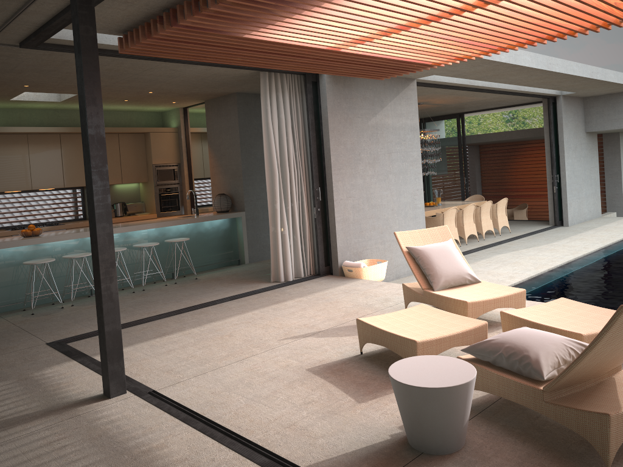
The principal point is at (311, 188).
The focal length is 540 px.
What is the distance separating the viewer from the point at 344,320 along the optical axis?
5436 millimetres

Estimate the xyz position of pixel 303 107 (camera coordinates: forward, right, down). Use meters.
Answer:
(7.88, -0.12, -1.18)

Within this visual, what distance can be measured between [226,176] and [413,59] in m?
4.30

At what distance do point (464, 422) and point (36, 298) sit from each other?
568cm

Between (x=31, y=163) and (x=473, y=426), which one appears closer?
(x=473, y=426)

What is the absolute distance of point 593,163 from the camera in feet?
48.0

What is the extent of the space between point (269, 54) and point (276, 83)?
197cm

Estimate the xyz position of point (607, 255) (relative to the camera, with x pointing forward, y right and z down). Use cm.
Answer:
(939, 517, 118)

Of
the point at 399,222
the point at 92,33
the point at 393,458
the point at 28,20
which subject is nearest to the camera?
the point at 393,458

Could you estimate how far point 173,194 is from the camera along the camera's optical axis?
10609 mm

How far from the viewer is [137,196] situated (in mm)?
10741

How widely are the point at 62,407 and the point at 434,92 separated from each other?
920 cm

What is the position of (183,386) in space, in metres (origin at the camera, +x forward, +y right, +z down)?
(4.01, -0.95, 1.48)

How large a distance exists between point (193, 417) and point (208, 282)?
445cm

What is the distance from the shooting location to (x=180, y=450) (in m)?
3.01

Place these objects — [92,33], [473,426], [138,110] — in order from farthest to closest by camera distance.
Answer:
[138,110] > [92,33] > [473,426]

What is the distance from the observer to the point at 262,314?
232 inches

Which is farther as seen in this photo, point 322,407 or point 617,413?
point 322,407

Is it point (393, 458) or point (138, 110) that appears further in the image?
point (138, 110)

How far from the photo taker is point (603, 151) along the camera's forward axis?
55.0 feet

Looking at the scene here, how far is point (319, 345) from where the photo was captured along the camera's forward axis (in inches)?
186

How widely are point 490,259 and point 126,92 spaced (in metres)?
6.87

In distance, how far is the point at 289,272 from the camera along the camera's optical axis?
7494 millimetres
